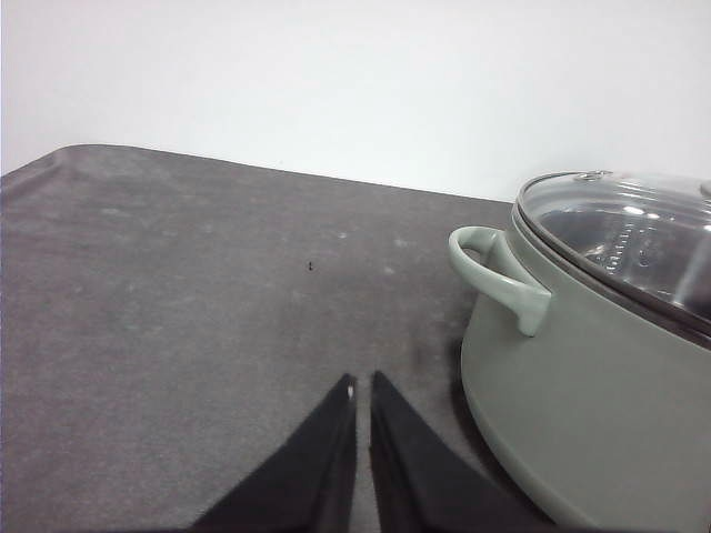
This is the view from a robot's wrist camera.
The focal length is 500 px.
### Estimate depth: the steamer seen at (x=589, y=365). [cm] Use a full sentence.
The camera sees the steamer seen at (x=589, y=365) at a depth of 21.5 centimetres.

### Point (x=348, y=310) and point (x=599, y=123): how much farther off is the second one (cm)? Use a full sentence.
The depth gap between point (x=348, y=310) and the farther point (x=599, y=123) is 29.4 centimetres.

### If I drew a straight line from point (x=427, y=213) to point (x=101, y=508), how long would it be (cm)? Tell me briefly.
Straight-line distance, point (x=427, y=213) to point (x=101, y=508): 51.3 centimetres.

